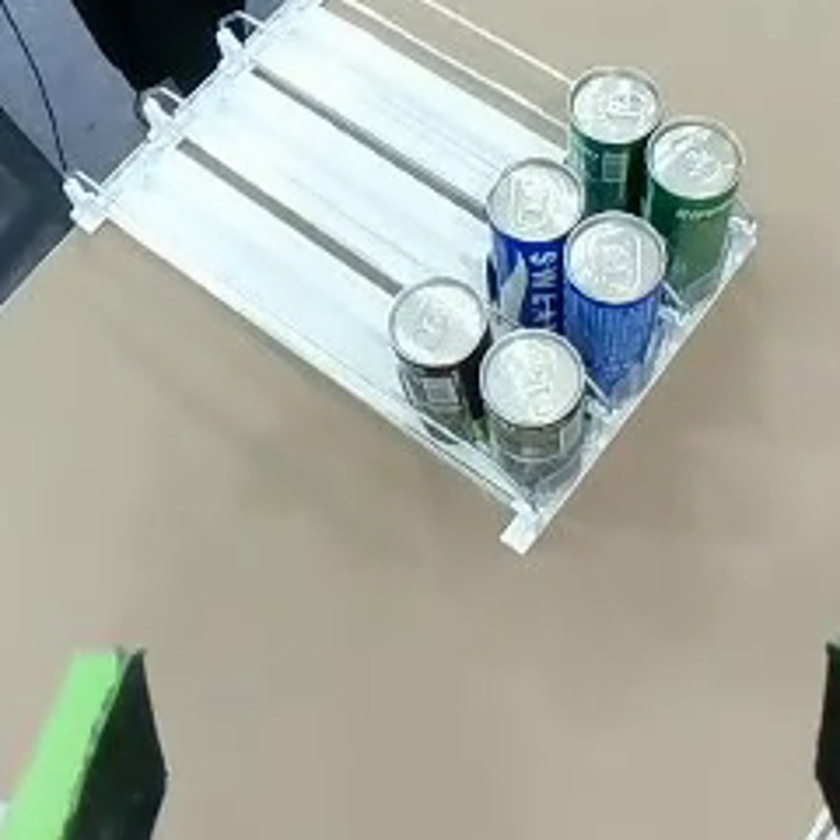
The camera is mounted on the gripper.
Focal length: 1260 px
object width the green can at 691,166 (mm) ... 45
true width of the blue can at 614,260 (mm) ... 48
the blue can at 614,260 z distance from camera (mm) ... 628
